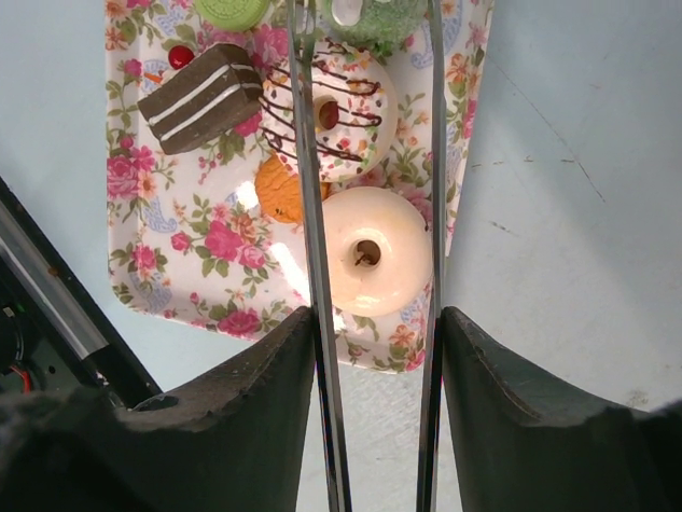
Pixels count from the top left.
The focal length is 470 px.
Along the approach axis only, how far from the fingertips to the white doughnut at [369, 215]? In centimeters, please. 8.6
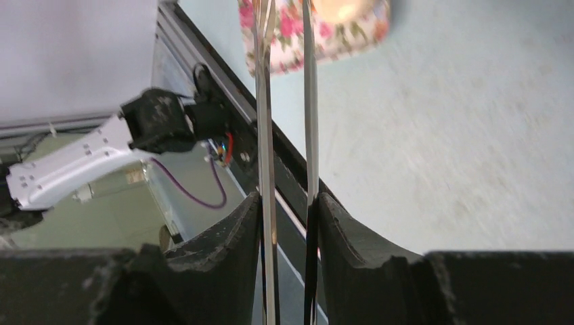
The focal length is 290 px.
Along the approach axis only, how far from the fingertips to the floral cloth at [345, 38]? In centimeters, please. 20.2
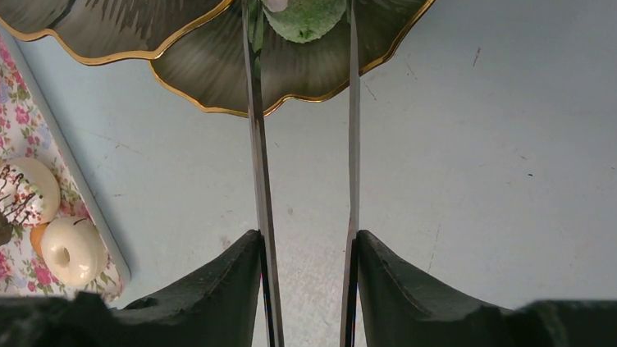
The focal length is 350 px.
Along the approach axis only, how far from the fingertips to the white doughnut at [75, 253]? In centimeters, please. 8.5
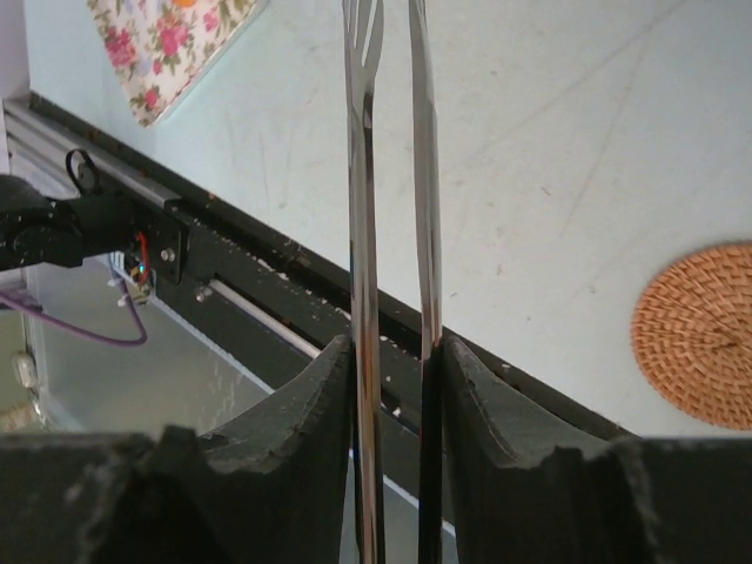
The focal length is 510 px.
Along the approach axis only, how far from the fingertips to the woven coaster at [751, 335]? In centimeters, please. 5.7
